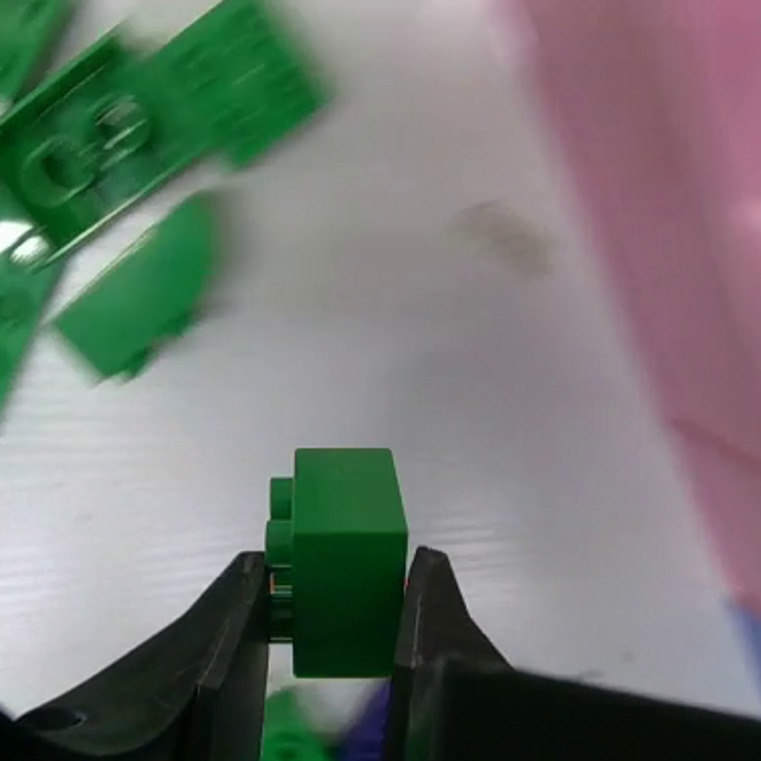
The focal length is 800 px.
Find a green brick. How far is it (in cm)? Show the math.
Location: (107, 128)
Opposite edges: (19, 200), (172, 81)
Size in the image = √((172 - 19)² + (200 - 81)²) = 194 px
True size ≈ 4.6 cm
Depth = focal length × true size / size in the image = 800 × 4.6 / 194 = 19.0 cm
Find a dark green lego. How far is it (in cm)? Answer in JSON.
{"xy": [336, 529], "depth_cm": 12.9}
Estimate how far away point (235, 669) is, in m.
0.09
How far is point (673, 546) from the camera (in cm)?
26.7
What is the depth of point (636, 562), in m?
0.27
